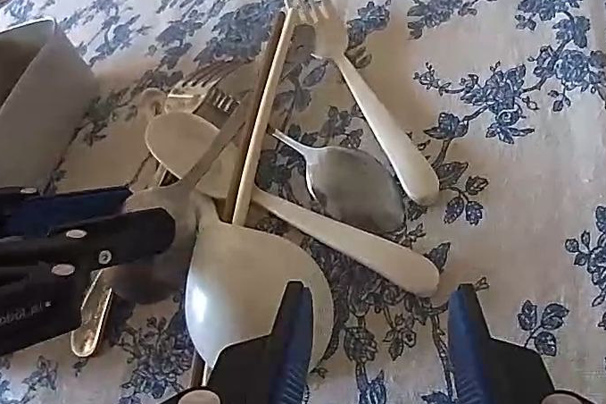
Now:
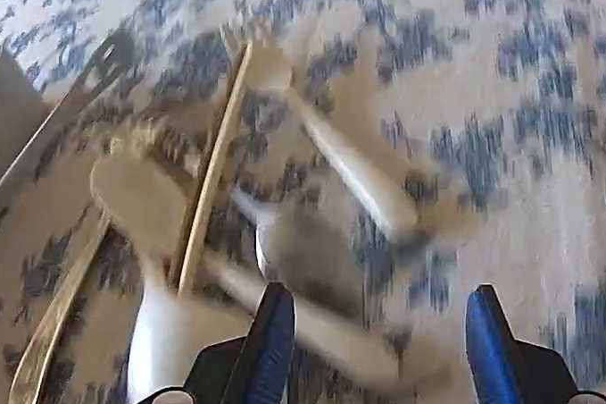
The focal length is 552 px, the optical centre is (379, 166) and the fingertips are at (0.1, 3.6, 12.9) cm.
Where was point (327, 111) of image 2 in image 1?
[363, 66]
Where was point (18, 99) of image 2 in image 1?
[71, 71]
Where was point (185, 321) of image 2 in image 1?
[238, 254]
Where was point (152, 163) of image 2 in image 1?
[203, 119]
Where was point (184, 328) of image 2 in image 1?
[237, 261]
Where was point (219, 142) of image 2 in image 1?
[264, 98]
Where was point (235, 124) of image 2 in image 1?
[279, 82]
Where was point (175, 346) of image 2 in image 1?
[229, 277]
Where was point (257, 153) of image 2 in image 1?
[301, 105]
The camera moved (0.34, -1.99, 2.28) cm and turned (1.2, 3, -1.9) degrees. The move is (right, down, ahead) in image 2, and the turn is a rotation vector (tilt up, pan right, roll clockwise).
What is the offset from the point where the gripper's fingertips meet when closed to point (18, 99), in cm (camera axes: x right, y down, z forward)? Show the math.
Match in image 1: (71, 71)
Lens distortion: too large to triangulate
Depth by eye ≈ 26.2 cm
Right of the camera ≈ -20.5 cm
Down from the camera ≈ -3.8 cm
Offset = (right, down, depth) - fingertips = (-20.5, -3.8, 26.2) - (0.1, 3.6, 12.9) = (-20.6, -7.4, 13.3) cm
Between the fingers? no
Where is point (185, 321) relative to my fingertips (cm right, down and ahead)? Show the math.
Match in image 1: (238, 254)
Lens distortion: too large to triangulate
Depth by eye ≈ 16.7 cm
Right of the camera ≈ -6.4 cm
Down from the camera ≈ 5.0 cm
Offset = (right, down, depth) - fingertips = (-6.4, 5.0, 16.7) - (0.1, 3.6, 12.9) = (-6.5, 1.4, 3.8) cm
Between the fingers? no
